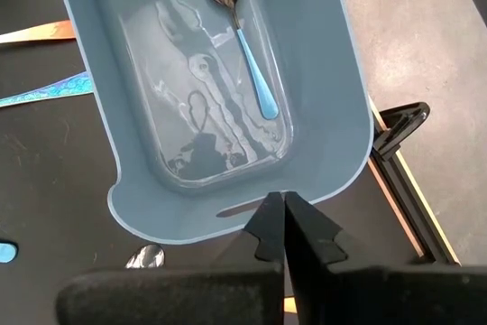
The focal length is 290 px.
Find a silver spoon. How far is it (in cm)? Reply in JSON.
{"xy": [147, 258], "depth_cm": 29.6}
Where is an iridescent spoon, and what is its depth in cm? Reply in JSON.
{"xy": [269, 108], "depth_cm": 31.0}
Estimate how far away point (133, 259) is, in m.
0.293
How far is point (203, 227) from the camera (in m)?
0.207
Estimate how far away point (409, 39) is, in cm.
136.2
